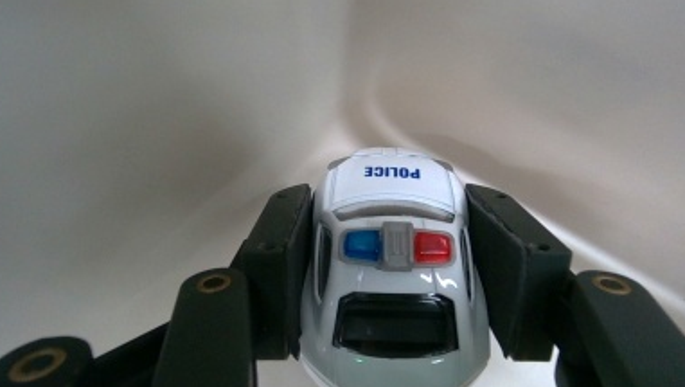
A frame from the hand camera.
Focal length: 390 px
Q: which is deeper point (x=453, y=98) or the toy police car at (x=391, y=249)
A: Farther: point (x=453, y=98)
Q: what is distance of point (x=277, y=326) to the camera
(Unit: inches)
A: It's roughly 2.8 in from the lens.
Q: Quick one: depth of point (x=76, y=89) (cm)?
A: 15.8 cm, roughly.
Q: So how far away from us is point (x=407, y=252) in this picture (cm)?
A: It's about 7.6 cm away.
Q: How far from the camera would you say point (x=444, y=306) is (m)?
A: It's 0.074 m away.
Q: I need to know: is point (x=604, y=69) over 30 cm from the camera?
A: No
